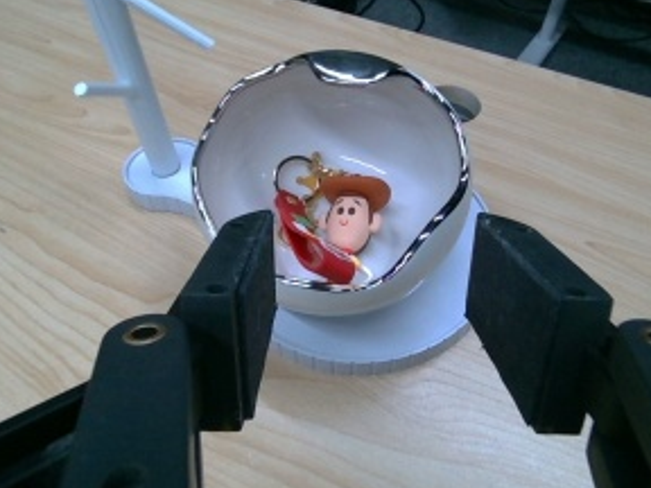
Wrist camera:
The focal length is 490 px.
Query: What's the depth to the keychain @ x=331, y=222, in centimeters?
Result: Approximately 27.2 cm.
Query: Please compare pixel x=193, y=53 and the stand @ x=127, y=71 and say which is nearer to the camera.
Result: The stand @ x=127, y=71.
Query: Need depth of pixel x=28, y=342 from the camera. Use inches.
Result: Approximately 11.1 in.
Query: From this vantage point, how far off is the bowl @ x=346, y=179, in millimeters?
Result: Approximately 273 mm.
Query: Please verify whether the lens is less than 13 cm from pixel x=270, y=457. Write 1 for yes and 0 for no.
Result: 0
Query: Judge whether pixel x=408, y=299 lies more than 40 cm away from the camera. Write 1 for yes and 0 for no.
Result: 0
